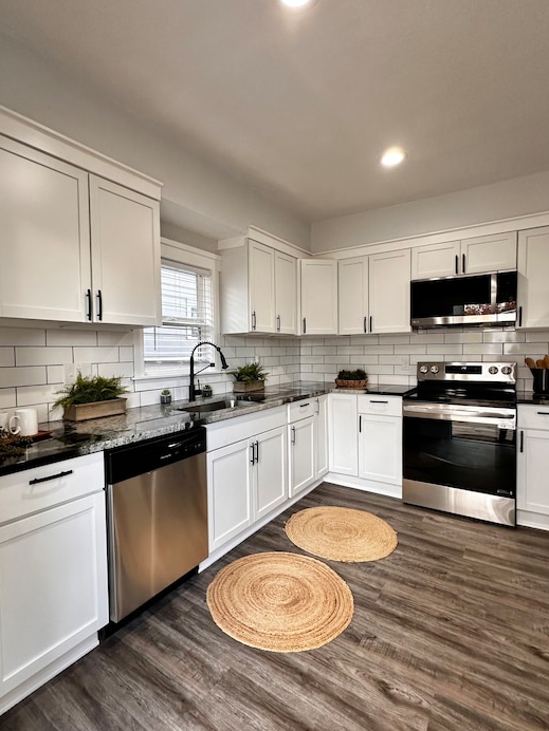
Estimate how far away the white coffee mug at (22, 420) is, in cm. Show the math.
Edge pixels: (7, 422), (38, 422)
Actual span ≈ 14.4 cm
Span in pixels = 38 - 7 = 31 px
Focal length ≈ 370 px
Depth = focal length × actual span / span in pixels = 370 × 14.4 / 31 = 171.9 cm
